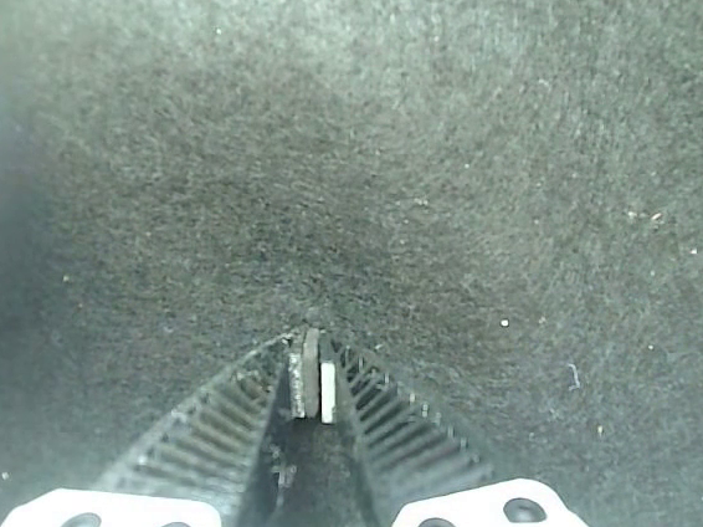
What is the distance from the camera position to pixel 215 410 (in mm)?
99

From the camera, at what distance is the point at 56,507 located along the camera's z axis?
7.5 cm

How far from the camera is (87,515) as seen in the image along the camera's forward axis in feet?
0.245

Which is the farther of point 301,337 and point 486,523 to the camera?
point 301,337

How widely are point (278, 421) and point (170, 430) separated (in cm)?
2.0

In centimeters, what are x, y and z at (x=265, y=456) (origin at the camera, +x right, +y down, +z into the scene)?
(-1.5, 3.3, 9.7)

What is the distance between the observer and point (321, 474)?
126 millimetres

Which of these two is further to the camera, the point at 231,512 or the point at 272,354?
the point at 272,354

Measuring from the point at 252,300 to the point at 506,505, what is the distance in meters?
0.073

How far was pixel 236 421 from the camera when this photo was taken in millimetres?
97

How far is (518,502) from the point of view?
8.0 cm

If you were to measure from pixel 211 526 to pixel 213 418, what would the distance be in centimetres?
2.6

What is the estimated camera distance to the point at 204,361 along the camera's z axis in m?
0.133

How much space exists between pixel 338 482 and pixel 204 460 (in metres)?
0.046

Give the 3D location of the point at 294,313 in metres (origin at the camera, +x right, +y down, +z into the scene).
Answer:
(-0.013, 0.012, 0.132)

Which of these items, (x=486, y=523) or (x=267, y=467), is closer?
(x=486, y=523)

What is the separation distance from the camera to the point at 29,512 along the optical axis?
0.073 m

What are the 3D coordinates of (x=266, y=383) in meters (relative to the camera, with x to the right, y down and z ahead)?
(-0.016, 0.022, 0.106)

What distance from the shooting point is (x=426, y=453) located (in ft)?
0.304
